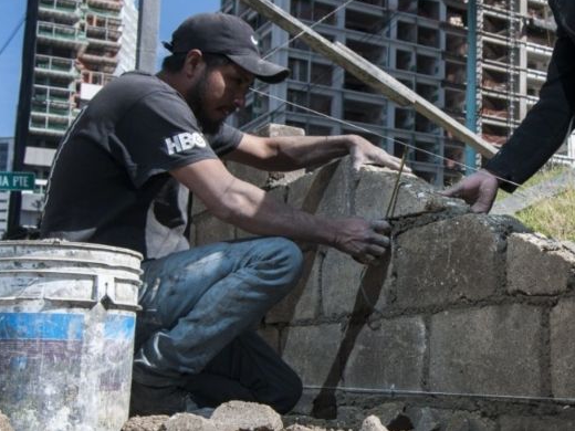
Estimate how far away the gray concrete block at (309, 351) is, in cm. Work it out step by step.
Endpoints: (313, 325), (313, 385)
True size ≈ 24.0 cm
Size in the image = 385 − 325 = 60 px
Focal length ≈ 920 px
Depth = focal length × true size ÷ size in the image = 920 × 24.0 ÷ 60 = 368.0 cm
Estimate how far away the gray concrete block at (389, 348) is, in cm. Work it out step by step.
Endpoints: (350, 352), (426, 352)
True size ≈ 25.9 cm
Size in the image = 426 − 350 = 76 px
Depth = focal length × true size ÷ size in the image = 920 × 25.9 ÷ 76 = 313.5 cm
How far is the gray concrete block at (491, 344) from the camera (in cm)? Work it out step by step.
Endpoints: (427, 346), (541, 346)
True size ≈ 33.7 cm
Size in the image = 541 − 427 = 114 px
Depth = focal length × true size ÷ size in the image = 920 × 33.7 ÷ 114 = 272.0 cm
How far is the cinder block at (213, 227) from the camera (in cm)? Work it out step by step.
Endpoints: (190, 230), (237, 230)
True size ≈ 24.6 cm
Size in the image = 237 − 190 = 47 px
Depth = focal length × true size ÷ size in the image = 920 × 24.6 ÷ 47 = 481.5 cm
